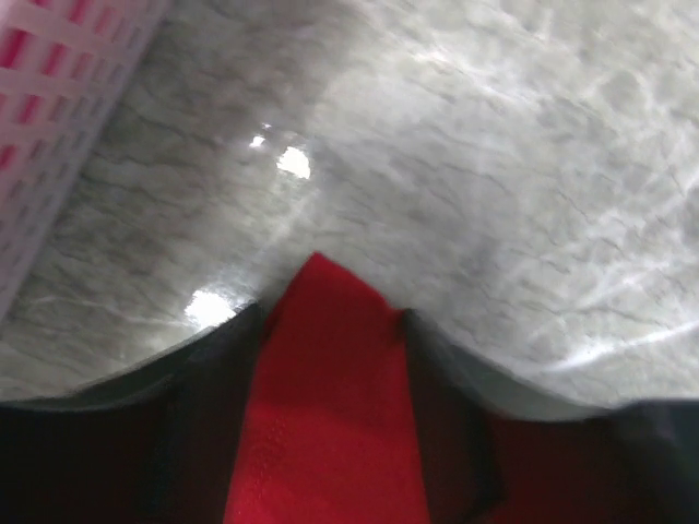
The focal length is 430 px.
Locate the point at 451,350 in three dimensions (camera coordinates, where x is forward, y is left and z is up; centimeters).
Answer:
(10.2, -2.5, -2.1)

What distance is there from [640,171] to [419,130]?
0.077m

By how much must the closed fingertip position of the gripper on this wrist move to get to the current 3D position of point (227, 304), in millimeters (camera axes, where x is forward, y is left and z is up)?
(3, 37, 4)

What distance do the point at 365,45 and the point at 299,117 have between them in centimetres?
3.1

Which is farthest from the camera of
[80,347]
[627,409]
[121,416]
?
[80,347]

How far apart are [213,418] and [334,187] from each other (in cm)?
8.3

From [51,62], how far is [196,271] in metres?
0.081

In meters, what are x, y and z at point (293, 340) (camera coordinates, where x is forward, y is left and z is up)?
(0.150, 0.019, -0.026)

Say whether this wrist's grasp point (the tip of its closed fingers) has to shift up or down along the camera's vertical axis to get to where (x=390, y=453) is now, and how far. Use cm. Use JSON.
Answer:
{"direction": "down", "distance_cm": 5.2}

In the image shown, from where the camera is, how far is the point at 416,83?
0.452 ft

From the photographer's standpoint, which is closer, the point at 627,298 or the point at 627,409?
the point at 627,409

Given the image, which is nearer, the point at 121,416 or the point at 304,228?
the point at 121,416

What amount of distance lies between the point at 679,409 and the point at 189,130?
0.474 ft

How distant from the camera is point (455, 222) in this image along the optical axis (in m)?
0.147

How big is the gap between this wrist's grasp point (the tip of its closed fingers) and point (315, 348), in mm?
13

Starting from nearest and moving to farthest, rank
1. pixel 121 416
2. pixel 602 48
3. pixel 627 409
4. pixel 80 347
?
1. pixel 627 409
2. pixel 121 416
3. pixel 602 48
4. pixel 80 347

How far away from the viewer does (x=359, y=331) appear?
0.491 feet

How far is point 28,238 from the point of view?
126mm

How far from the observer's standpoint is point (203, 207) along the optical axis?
0.146 meters

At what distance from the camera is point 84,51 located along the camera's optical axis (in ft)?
0.293

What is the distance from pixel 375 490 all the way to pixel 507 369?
2.64 inches

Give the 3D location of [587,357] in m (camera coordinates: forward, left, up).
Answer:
(0.157, -0.088, -0.034)

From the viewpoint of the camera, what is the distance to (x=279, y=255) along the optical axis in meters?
0.149

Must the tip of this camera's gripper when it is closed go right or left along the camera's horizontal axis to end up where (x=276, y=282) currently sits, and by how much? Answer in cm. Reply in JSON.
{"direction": "left", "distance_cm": 1.9}

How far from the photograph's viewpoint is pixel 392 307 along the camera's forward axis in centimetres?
15.3

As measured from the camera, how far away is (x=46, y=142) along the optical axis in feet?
0.323
